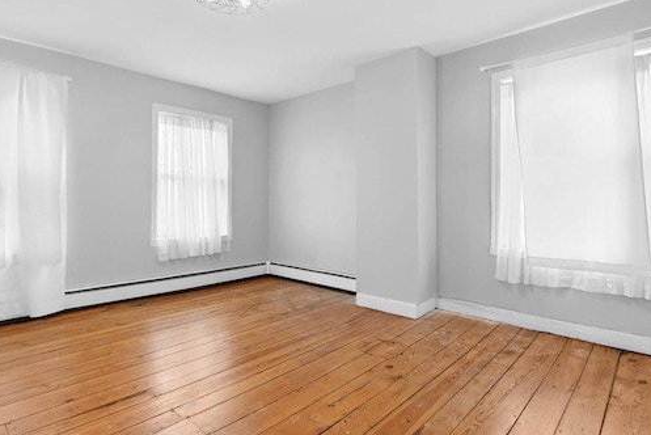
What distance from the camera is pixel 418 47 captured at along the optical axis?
354cm

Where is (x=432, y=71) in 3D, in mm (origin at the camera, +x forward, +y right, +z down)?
(3789, 1100, -1531)

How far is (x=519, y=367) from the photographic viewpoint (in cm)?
253

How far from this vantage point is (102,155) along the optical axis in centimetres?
367

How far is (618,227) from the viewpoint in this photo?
2876 mm

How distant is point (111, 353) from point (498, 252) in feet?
11.1

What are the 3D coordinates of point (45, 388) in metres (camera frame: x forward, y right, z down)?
(1.93, -1.68, 1.03)

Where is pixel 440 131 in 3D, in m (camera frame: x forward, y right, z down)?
(3.81, 1.18, -0.90)

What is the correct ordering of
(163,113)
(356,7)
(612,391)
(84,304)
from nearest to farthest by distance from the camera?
(612,391)
(356,7)
(84,304)
(163,113)

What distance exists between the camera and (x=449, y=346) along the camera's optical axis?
2858 millimetres

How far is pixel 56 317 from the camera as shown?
3.18m

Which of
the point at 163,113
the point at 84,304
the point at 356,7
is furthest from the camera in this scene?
the point at 163,113

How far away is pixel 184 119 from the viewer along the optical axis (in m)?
4.40

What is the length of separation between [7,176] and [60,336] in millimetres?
1586

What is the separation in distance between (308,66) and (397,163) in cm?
154

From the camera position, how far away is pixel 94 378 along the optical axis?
6.85 ft

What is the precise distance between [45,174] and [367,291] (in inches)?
138

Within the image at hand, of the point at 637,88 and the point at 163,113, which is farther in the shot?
the point at 163,113

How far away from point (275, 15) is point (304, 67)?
121cm

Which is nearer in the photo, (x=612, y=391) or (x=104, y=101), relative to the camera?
(x=612, y=391)

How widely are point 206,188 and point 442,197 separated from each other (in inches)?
117

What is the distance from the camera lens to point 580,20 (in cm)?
307

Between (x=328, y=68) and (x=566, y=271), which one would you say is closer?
(x=566, y=271)
